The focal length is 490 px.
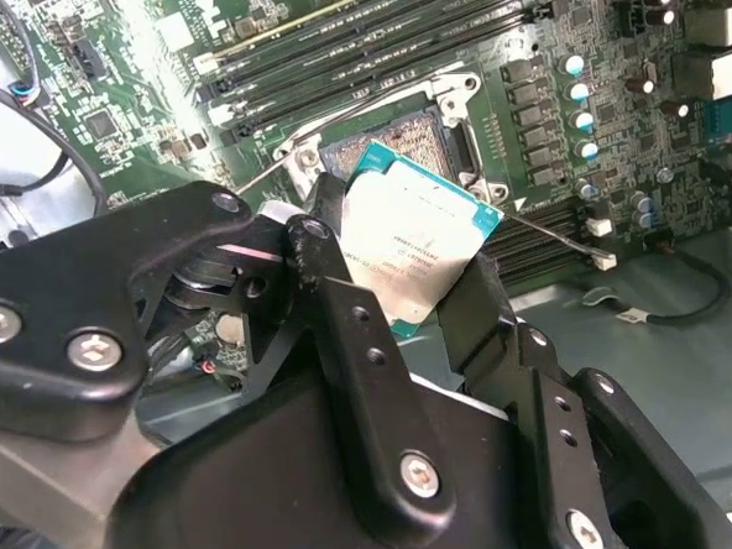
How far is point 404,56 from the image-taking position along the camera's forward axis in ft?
0.712

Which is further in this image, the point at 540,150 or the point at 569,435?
the point at 540,150

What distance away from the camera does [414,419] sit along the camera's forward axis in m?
0.073

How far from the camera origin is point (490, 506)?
2.93 inches

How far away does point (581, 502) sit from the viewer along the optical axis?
0.245 ft

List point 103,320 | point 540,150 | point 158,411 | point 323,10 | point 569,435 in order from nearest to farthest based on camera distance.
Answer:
point 103,320 < point 569,435 < point 323,10 < point 540,150 < point 158,411

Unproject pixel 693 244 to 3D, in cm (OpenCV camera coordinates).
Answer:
(17.6, -1.6, 26.0)

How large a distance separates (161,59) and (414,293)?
161mm

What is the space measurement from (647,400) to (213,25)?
0.792 feet

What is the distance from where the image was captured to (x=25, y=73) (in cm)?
21.8

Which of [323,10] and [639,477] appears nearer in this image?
[639,477]

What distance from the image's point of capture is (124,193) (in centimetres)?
24.6

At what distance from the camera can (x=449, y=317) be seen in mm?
151

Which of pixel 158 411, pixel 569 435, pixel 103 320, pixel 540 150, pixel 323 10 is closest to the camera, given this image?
pixel 103 320

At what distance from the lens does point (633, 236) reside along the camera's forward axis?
0.263 metres

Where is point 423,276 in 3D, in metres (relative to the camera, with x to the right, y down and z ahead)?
(0.018, 0.001, 0.152)

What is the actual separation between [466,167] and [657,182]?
10.1 centimetres

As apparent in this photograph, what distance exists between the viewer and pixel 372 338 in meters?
0.085

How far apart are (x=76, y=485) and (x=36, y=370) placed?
14 mm

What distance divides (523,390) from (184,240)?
74 mm

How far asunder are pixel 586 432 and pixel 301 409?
0.056 metres

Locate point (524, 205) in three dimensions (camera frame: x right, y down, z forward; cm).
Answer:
(8.2, -3.6, 25.3)

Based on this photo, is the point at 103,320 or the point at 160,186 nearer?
the point at 103,320
